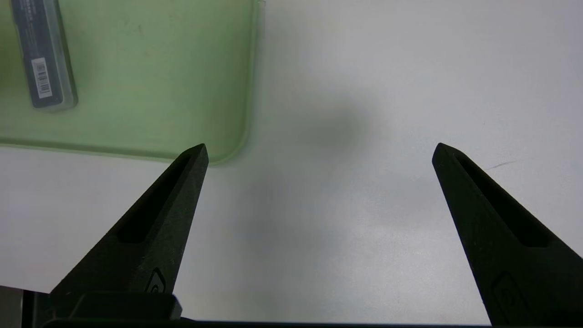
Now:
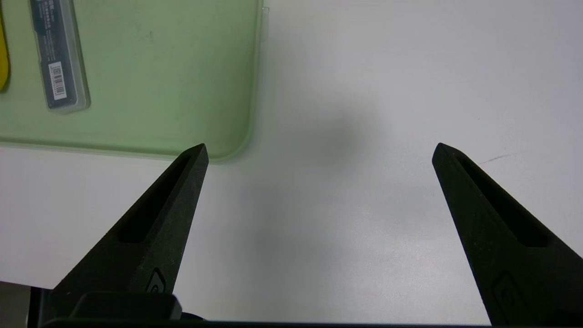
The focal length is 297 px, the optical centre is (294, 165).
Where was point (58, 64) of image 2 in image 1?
[42, 59]
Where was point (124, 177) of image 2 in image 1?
[115, 179]
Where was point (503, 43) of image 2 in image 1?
[511, 43]
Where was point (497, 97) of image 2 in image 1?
[503, 100]
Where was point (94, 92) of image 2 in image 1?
[82, 89]
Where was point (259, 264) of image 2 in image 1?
[255, 269]
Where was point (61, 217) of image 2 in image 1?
[51, 220]
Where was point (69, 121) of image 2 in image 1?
[56, 120]
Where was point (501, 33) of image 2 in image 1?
[510, 32]
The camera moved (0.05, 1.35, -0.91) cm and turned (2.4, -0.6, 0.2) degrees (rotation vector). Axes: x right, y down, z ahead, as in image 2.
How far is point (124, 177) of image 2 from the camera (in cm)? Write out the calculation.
Match in image 1: (115, 179)
Lens distortion: small
With the camera's turn undone = (115, 179) rotated by (-2.4, 0.6, -0.2) degrees = (119, 192)
Parallax in y = 192 - 177 = 15 px
Pixels from centre = 192 - 165 = 27 px
Depth = (focal length * move down - pixels from centre * move ahead) / parallax = (297 * 1.35 - 27 * (-0.91)) / 15 = (400.95 - (-24.57)) / 15 = 425.52 / 15 = 28.4 cm
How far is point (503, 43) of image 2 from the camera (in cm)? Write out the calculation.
Match in image 1: (511, 43)
Lens distortion: small
With the camera's turn undone = (511, 43) rotated by (-2.4, 0.6, -0.2) degrees = (512, 56)
Parallax in y = 56 - 43 = 13 px
Pixels from centre = 56 - 165 = -109 px
Depth = (focal length * move down - pixels from centre * move ahead) / parallax = (297 * 1.35 - (-109) * (-0.91)) / 13 = (400.95 - 99.19) / 13 = 301.76 / 13 = 23.2 cm
